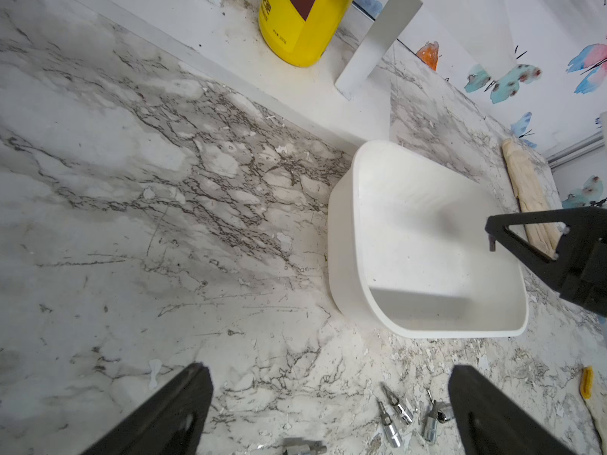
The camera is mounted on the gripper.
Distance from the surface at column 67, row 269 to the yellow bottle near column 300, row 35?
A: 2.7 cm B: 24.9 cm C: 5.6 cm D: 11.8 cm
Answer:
B
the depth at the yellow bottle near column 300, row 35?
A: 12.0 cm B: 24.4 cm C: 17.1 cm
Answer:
B
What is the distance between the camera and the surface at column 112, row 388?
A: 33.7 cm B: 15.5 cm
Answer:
B
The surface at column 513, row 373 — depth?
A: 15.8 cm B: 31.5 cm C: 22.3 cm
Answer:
B
